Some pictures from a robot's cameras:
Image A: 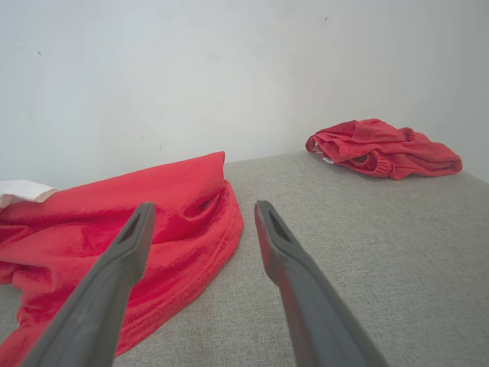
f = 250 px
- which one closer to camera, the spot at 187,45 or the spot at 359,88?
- The spot at 187,45.
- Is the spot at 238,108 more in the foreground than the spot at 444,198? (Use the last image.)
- No.
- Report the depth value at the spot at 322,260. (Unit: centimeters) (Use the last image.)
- 22.8 centimeters.
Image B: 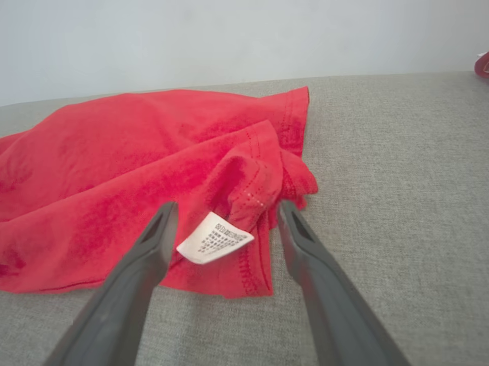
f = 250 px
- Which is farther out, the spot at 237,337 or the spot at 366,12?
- The spot at 366,12.
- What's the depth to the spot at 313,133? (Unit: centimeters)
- 22.6 centimeters.
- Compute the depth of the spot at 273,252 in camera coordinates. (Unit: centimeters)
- 14.0 centimeters.
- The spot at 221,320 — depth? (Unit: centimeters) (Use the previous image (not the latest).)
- 18.1 centimeters.
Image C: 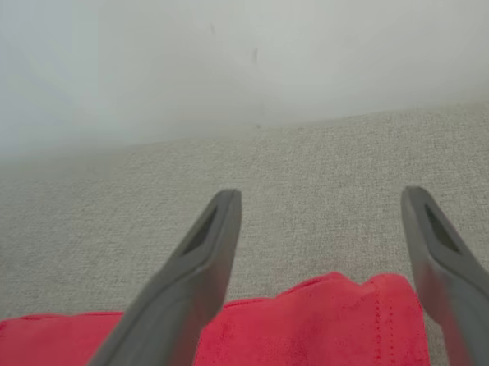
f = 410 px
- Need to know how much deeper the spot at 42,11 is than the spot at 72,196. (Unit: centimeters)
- 11.7 centimeters.
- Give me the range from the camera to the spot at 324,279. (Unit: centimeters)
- 17.3 centimeters.
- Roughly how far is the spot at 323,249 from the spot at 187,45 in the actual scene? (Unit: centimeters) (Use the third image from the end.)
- 47.2 centimeters.
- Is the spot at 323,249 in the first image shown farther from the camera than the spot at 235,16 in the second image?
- No.
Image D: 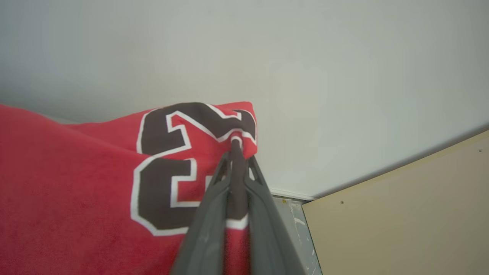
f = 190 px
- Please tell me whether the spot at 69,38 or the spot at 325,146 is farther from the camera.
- The spot at 325,146.
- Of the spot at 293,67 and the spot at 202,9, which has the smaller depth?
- The spot at 202,9.
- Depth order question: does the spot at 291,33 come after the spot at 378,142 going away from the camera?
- No.
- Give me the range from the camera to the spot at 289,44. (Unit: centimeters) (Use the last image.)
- 28.2 centimeters.
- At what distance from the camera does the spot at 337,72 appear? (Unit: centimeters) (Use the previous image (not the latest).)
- 41.7 centimeters.
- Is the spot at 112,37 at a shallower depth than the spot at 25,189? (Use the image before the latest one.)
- No.
